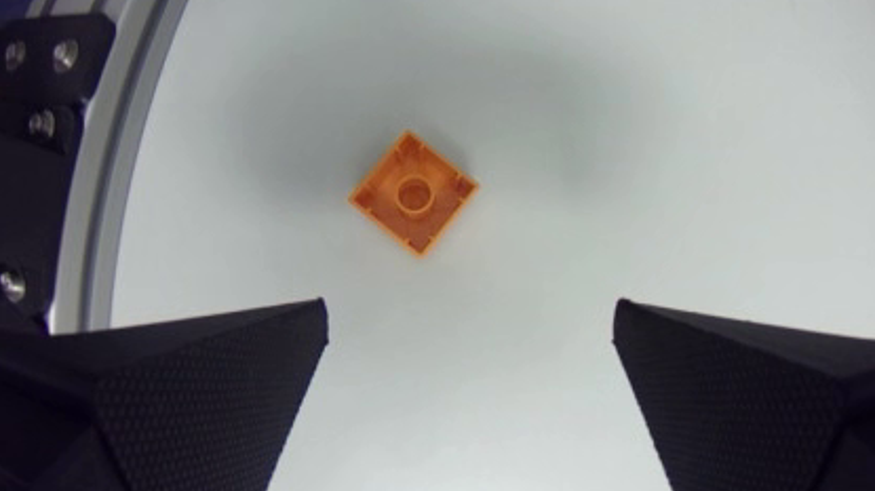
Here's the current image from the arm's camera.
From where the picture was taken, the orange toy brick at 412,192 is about 164 mm away.
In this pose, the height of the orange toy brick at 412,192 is 22 mm.
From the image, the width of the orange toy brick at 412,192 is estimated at 31 mm.
